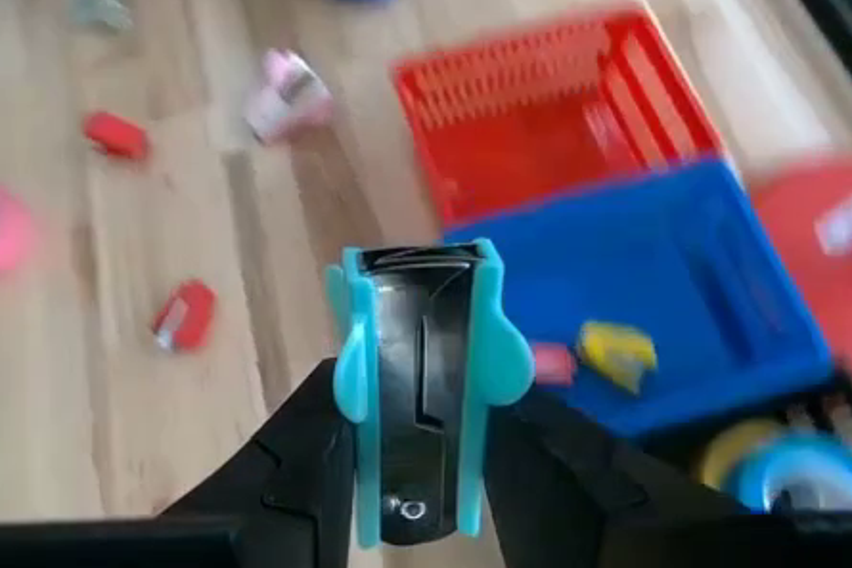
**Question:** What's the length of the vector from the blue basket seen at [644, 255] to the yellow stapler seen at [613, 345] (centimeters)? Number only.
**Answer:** 6.5

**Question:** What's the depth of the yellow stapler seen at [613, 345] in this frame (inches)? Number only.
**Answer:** 12.6

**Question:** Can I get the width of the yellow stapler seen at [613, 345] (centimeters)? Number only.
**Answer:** 3.9

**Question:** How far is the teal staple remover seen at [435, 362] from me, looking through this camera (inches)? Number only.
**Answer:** 3.8

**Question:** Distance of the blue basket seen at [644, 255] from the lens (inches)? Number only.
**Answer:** 13.9

